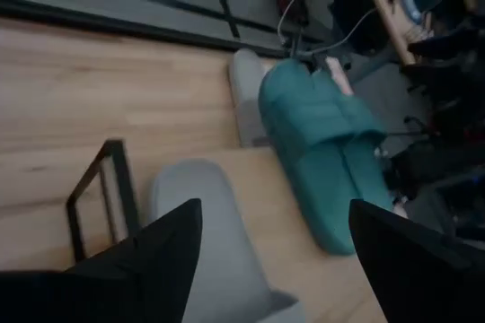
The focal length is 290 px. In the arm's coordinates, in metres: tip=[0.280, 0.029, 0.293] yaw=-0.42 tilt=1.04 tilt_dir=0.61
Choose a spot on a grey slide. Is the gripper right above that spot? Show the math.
Grey slide: pixel (233, 296)
Spot straight below the gripper: (75, 281)
Offset right in the picture ≈ 0.080 m
Offset up in the picture ≈ -0.019 m
Picture right, in the arm's axes = (cos(yaw), sin(yaw)) = (cos(-0.42), sin(-0.42)) = (0.913, -0.408)
Picture up, in the arm's axes = (-sin(yaw), cos(yaw)) = (0.408, 0.913)
Move = offset right · picture right + offset up · picture up = 0.080 · (0.913, -0.408) + (-0.019) · (0.408, 0.913) = (0.065, -0.050) m
Goal = tip + move = (0.280, 0.029) + (0.065, -0.050) = (0.345, -0.021) m
Length of the move = √(0.065² + (-0.050)²) = 0.082 m
Lined up (within 0.02 m)? 0.082 ≥ 0.02, so no
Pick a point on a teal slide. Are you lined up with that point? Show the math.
Teal slide: pixel (326, 135)
Spot straight below the gripper: (75, 281)
Offset right in the picture ≈ 0.175 m
Offset up in the picture ≈ 0.153 m
Picture right, in the arm's axes = (cos(yaw), sin(yaw)) = (cos(-0.42), sin(-0.42)) = (0.913, -0.408)
Picture up, in the arm's axes = (-sin(yaw), cos(yaw)) = (0.408, 0.913)
Move = offset right · picture right + offset up · picture up = 0.175 · (0.913, -0.408) + 0.153 · (0.408, 0.913) = (0.222, 0.068) m
Goal = tip + move = (0.280, 0.029) + (0.222, 0.068) = (0.502, 0.097) m
Length of the move = √(0.222² + 0.068²) = 0.232 m
Lined up (within 0.02 m)? 0.232 ≥ 0.02, so no
